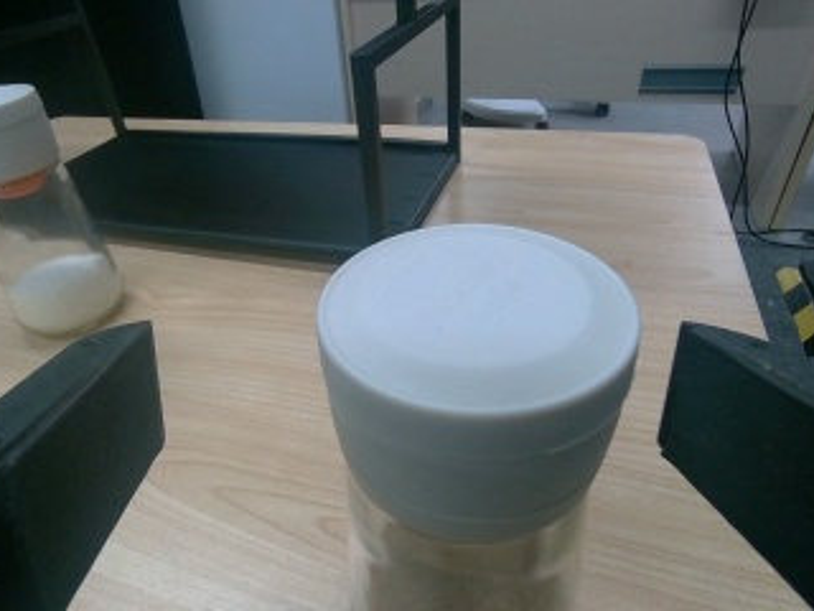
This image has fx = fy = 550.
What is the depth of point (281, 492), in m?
0.24
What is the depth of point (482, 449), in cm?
8.8
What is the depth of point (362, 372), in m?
0.09
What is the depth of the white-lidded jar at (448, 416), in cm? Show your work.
Real size ≈ 5.0 cm
Opposite edges: (334, 416), (616, 416)
Size in pixels = 616 - 334 = 282 px
Distance from the camera = focal length · real size / size in pixels = 550 · 5.0 / 282 = 9.8 cm
